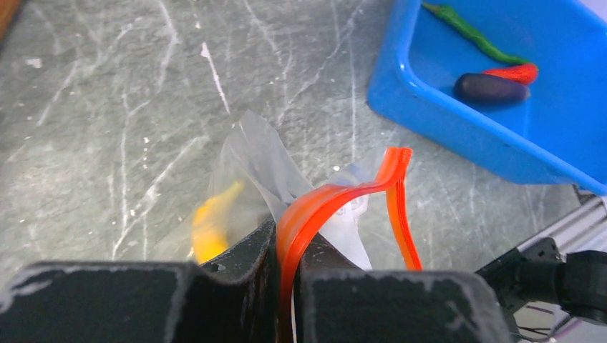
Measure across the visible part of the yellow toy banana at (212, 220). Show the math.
Real size ≈ 3.8 cm
Endpoints: (194, 216), (226, 224)
Apparent size = sqrt((226 - 194)^2 + (224 - 216)^2) = 33 px
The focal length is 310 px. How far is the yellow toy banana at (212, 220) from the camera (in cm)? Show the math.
Depth = focal length * real size / apparent size = 310 * 3.8 / 33 = 35.7 cm
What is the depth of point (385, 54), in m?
0.417
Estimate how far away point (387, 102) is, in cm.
42.5
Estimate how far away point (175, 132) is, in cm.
36.1
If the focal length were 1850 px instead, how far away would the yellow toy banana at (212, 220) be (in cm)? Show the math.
Depth = focal length * real size / apparent size = 1850 * 3.8 / 33 = 213.0 cm
